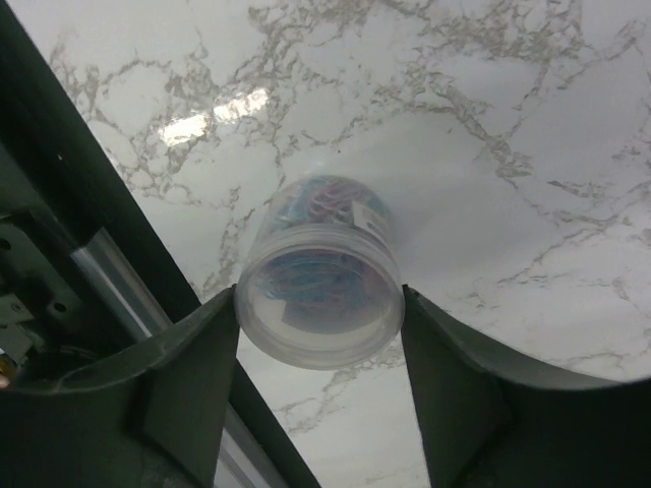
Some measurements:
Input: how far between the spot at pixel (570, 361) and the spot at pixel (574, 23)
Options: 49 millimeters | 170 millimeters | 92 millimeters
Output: 170 millimeters
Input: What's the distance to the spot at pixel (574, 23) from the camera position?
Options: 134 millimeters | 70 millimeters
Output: 134 millimeters
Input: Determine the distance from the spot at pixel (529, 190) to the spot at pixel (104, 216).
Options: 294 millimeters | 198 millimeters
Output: 198 millimeters
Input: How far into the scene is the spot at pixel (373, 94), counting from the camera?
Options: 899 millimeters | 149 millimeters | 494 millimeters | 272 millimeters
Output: 149 millimeters
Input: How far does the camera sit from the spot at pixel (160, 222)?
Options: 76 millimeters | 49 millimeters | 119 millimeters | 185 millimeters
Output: 185 millimeters
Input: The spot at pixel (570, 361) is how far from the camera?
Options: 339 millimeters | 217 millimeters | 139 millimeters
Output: 217 millimeters
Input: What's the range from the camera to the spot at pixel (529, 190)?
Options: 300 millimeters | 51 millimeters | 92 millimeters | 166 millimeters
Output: 166 millimeters
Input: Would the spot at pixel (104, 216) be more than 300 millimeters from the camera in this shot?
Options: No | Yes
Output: No
